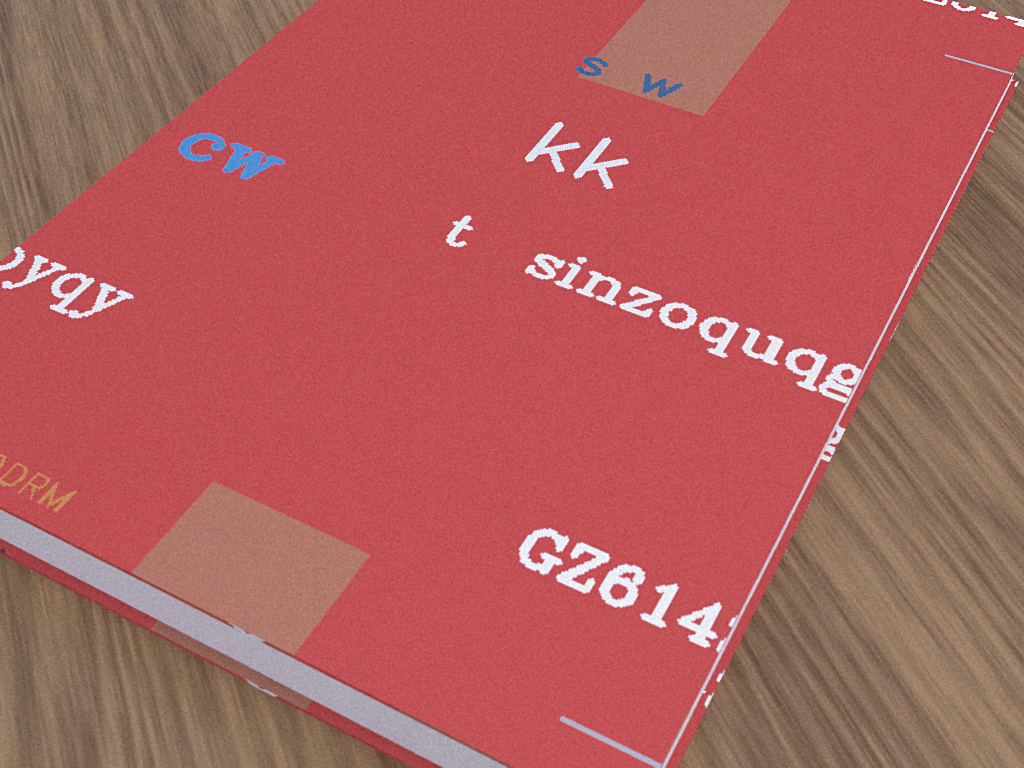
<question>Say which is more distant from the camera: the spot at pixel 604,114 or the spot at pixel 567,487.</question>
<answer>The spot at pixel 604,114.</answer>
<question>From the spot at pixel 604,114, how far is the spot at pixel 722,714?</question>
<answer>134 millimeters.</answer>
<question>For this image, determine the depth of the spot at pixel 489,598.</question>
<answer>200 millimeters.</answer>
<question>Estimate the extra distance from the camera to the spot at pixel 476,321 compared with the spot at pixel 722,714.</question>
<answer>35 millimeters.</answer>
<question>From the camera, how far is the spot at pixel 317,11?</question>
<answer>311 millimeters.</answer>
